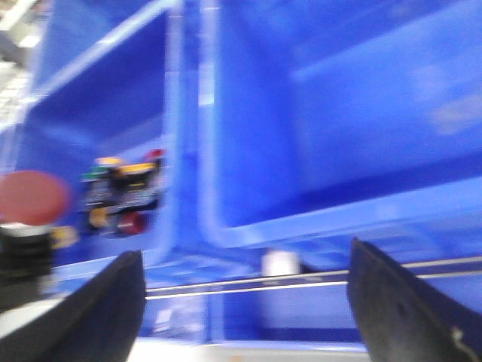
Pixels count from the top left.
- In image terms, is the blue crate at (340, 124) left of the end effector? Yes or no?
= No.
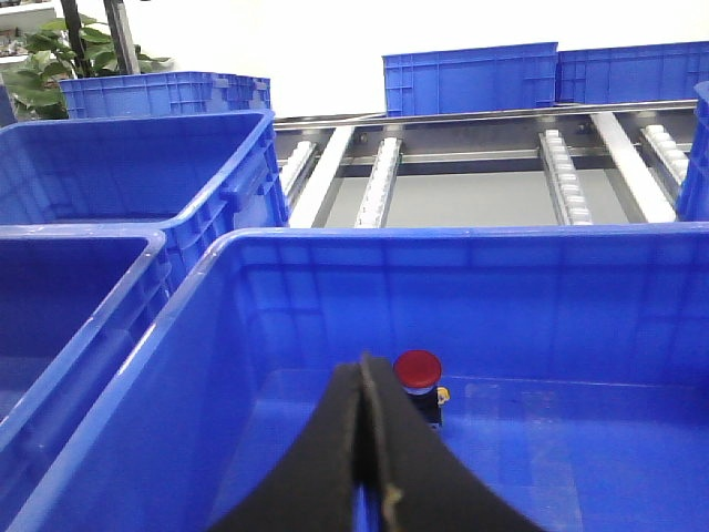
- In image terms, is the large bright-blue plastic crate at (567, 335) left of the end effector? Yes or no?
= No.
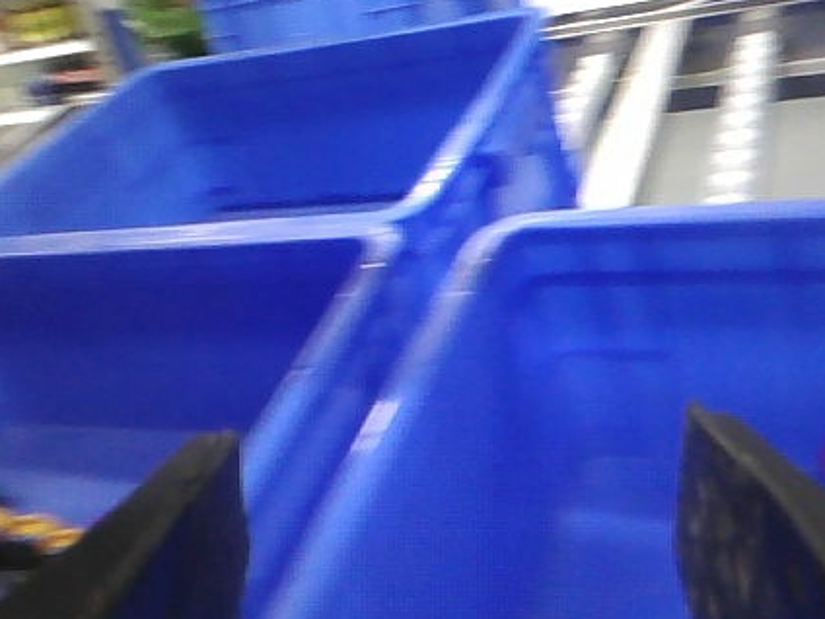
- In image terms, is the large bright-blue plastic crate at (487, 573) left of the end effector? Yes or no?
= No.
